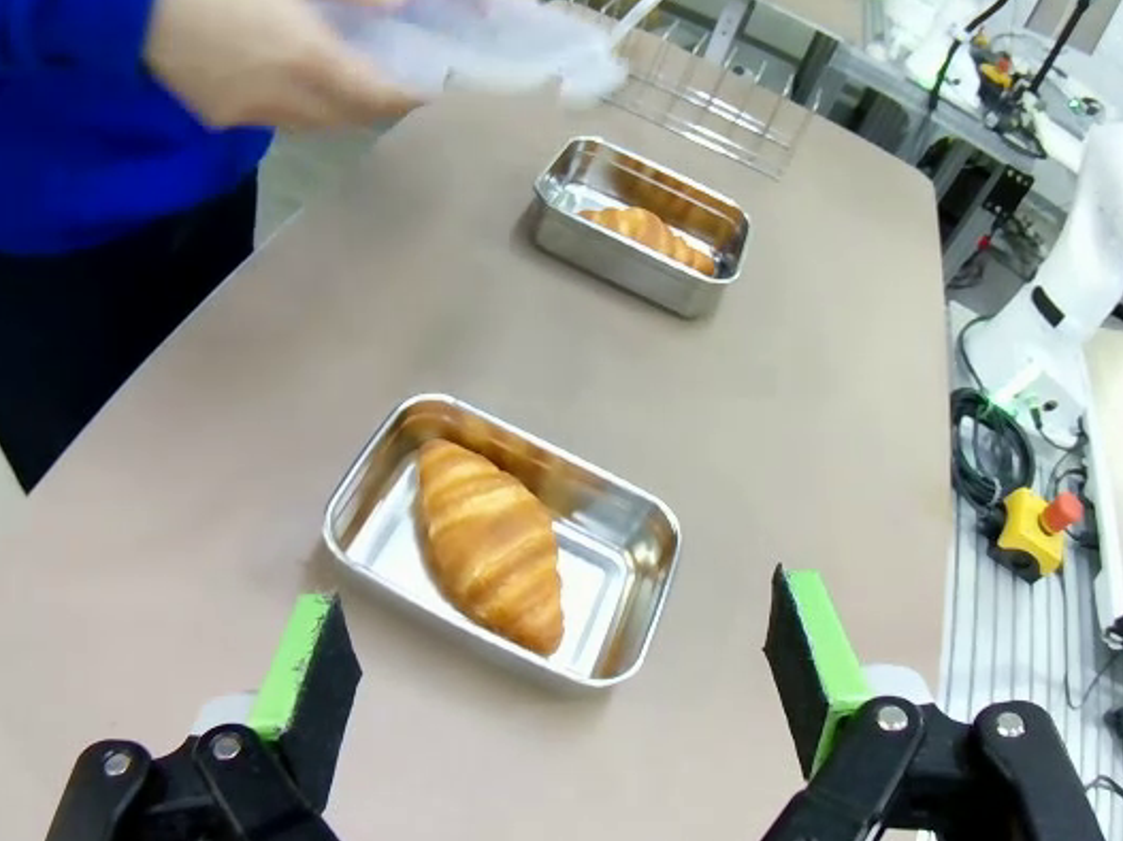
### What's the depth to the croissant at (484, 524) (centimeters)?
42.5 cm.

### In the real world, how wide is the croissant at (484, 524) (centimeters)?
7.3 cm.

